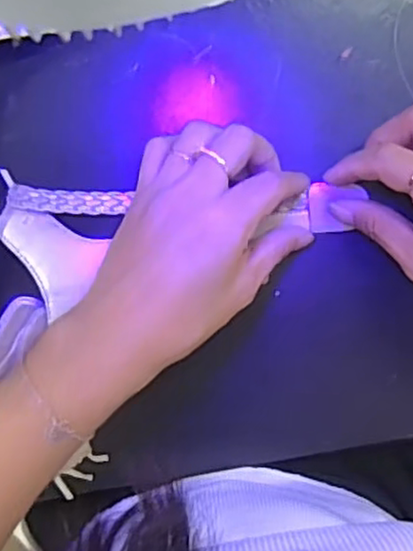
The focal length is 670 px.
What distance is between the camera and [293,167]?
37.1 cm

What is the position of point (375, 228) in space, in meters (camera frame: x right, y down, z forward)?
(0.087, -0.025, 0.339)

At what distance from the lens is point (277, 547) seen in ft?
0.871

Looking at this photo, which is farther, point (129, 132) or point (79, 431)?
point (129, 132)

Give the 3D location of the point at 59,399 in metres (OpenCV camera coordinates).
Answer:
(-0.065, 0.054, 0.308)

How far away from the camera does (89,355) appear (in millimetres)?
309

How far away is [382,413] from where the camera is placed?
1.250 ft

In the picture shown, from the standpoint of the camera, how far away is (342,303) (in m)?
0.373

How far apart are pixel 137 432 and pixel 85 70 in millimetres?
199

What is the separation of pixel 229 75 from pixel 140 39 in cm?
5.2

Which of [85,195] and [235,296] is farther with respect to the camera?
[85,195]

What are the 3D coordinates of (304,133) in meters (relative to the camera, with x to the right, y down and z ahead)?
(0.055, -0.080, 0.367)

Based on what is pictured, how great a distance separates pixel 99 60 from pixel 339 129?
13.7cm

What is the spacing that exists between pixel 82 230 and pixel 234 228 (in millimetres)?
102

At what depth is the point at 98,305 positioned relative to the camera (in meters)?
0.316

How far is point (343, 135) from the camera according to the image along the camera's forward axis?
36.5 centimetres

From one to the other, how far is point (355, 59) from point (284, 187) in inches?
3.62

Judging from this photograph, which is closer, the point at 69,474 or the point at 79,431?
the point at 79,431

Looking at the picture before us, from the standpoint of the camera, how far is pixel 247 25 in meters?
0.350

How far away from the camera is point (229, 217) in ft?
0.981

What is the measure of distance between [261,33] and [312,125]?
58 millimetres
